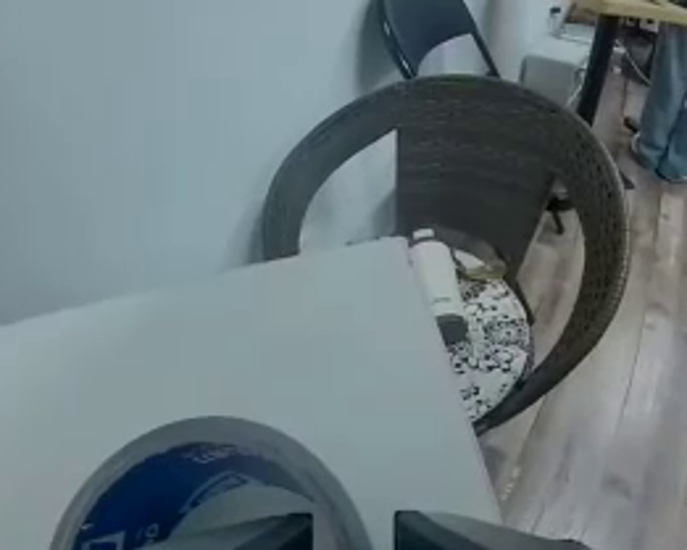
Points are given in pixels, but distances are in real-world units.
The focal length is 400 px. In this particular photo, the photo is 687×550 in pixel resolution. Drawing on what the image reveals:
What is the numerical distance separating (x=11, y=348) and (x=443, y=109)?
62.8 cm

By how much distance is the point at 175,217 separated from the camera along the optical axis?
0.571 meters

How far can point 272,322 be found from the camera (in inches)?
7.30

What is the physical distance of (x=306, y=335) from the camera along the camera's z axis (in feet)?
0.581

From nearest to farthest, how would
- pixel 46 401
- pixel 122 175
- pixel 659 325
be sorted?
pixel 46 401 → pixel 122 175 → pixel 659 325

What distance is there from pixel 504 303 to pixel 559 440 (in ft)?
1.461

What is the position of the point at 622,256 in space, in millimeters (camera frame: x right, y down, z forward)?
(317, -28, 400)

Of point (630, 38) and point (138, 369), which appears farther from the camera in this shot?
point (630, 38)

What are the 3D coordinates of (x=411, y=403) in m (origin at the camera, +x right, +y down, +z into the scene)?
(0.026, 0.050, 0.146)

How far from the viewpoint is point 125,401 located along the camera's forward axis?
168 mm

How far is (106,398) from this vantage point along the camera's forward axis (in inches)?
6.68

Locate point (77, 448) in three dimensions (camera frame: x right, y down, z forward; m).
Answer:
(-0.124, 0.077, 0.153)

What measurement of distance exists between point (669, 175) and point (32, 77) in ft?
6.932

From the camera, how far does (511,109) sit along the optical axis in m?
0.550

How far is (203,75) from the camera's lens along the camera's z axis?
53.4 cm

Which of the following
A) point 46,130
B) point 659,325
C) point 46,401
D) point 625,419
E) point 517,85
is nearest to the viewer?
point 46,401

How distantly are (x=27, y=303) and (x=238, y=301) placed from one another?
0.399 m

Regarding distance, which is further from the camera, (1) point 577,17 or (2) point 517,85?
(1) point 577,17

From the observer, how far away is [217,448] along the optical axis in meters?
0.111

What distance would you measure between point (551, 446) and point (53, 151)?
104.1 cm

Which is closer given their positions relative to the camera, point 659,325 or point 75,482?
point 75,482

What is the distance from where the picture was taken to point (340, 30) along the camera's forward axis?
72.7cm

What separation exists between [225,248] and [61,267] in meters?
0.276
